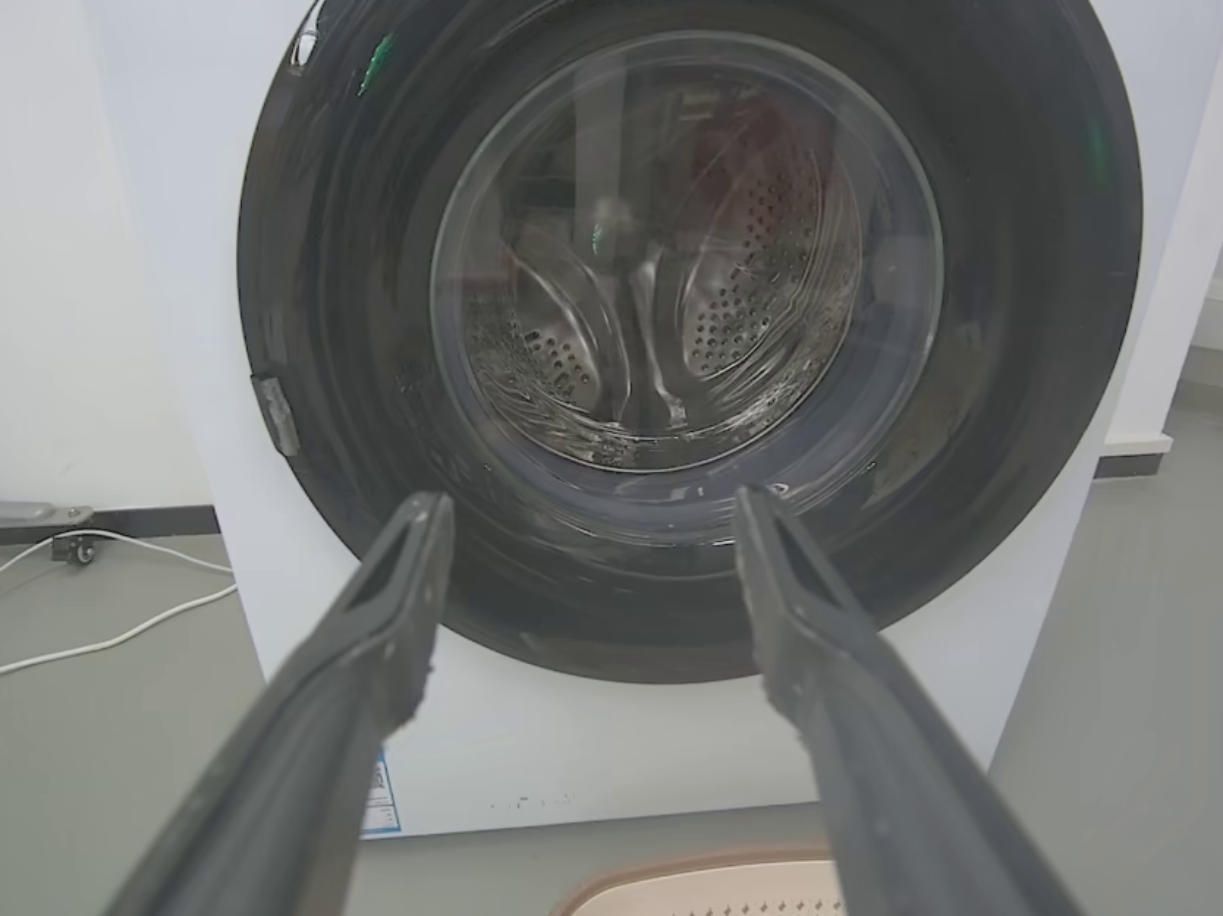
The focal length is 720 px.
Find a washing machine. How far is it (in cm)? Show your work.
Location: (634, 236)
Edge pixels: (184, 397), (1110, 397)
Size in the image = 1110 - 184 = 926 px
Actual size ≈ 54.8 cm
Depth = focal length · actual size / size in the image = 720 · 54.8 / 926 = 42.6 cm
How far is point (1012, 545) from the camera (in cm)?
52.9
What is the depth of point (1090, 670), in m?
0.830
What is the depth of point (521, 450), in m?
0.489
